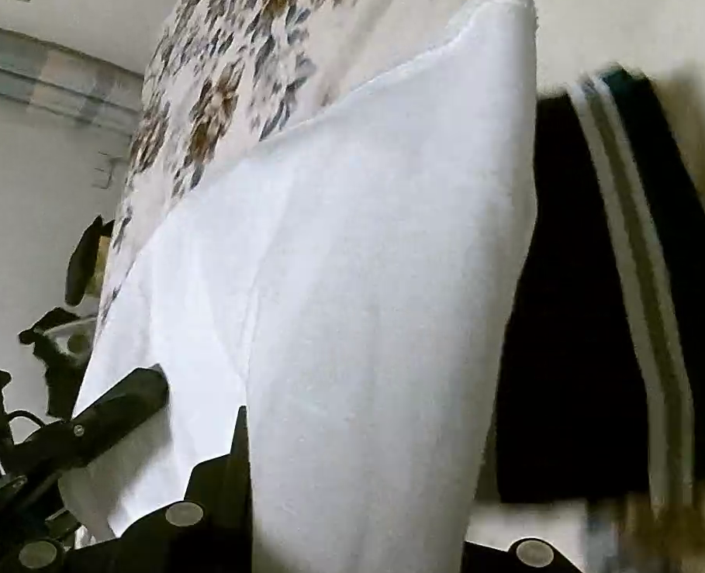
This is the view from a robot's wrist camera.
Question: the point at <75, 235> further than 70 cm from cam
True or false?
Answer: True

